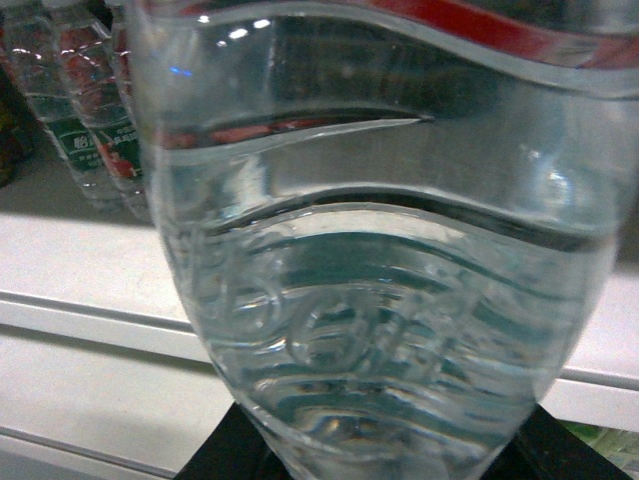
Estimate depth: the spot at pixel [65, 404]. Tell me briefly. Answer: It's roughly 0.546 meters from the lens.
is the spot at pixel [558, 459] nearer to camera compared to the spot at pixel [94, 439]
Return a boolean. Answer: true
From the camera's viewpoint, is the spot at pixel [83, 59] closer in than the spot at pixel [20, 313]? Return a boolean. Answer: true
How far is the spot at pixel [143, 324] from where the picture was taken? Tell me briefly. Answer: The spot at pixel [143, 324] sits about 0.333 meters away.
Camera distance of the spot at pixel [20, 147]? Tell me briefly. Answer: It's about 0.547 meters away.
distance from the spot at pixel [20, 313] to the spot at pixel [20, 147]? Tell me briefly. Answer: roughly 0.300 meters
